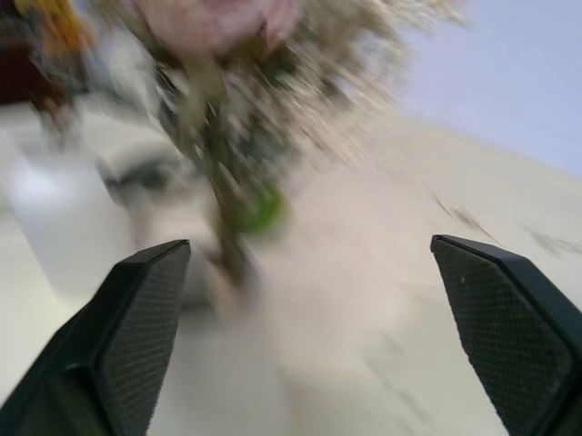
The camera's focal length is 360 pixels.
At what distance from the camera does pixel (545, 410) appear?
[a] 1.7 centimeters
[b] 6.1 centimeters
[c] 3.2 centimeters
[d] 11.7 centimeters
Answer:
[b]
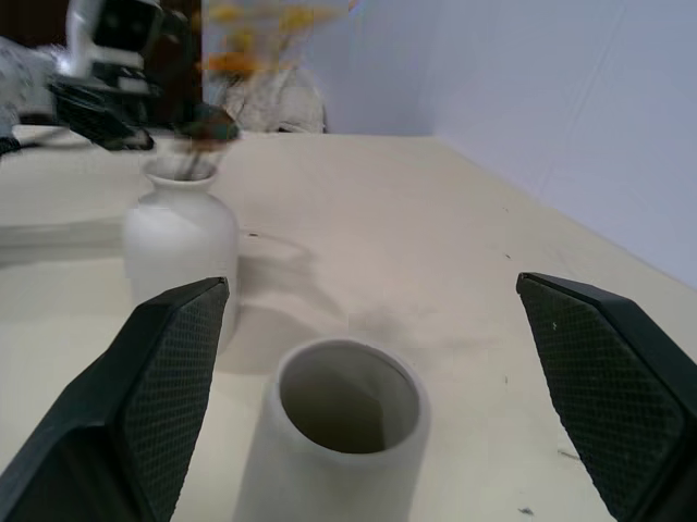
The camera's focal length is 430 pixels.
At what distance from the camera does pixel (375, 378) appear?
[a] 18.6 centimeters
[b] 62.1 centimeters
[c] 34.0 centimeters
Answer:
[a]
